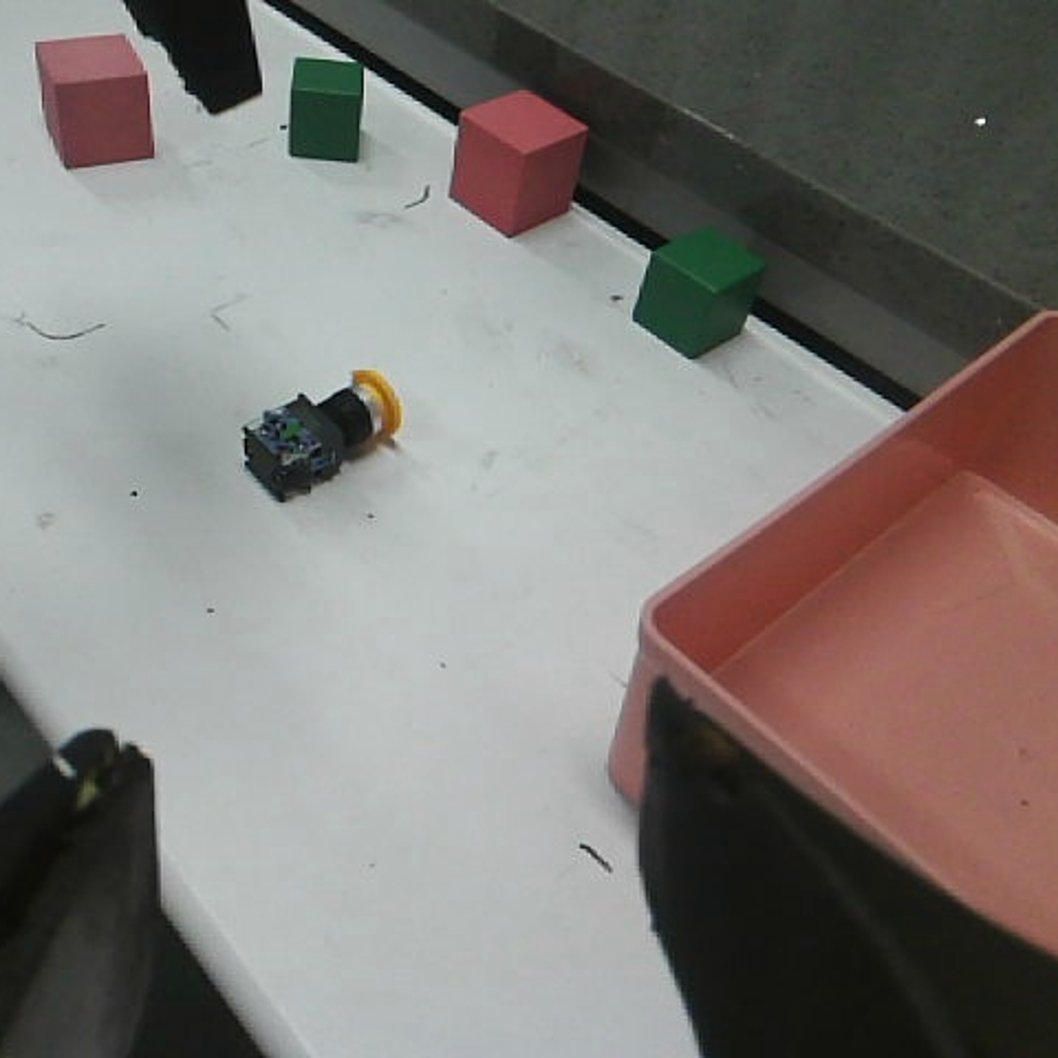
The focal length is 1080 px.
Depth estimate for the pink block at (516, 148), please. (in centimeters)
66.9
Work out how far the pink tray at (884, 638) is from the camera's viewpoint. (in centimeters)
50.3
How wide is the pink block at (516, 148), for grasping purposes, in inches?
3.1
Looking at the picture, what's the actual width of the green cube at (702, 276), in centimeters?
6.4
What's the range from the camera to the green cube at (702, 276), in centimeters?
61.2
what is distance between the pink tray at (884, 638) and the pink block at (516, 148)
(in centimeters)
35.7
